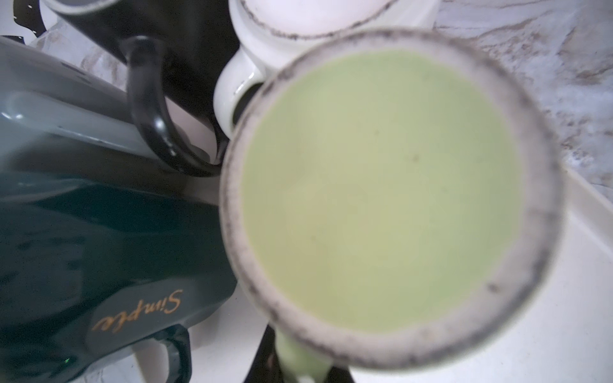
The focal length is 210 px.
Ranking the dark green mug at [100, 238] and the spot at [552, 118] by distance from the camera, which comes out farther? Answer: the spot at [552, 118]
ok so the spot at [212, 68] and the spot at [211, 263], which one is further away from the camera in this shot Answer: the spot at [211, 263]
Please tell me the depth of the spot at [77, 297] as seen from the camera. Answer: 6.9 cm
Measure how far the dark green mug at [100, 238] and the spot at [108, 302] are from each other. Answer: 2.2 cm
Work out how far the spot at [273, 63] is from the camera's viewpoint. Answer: 6.9 cm
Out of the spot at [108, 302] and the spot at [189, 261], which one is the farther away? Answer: the spot at [189, 261]
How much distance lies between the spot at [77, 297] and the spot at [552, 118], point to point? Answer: 23.1 cm
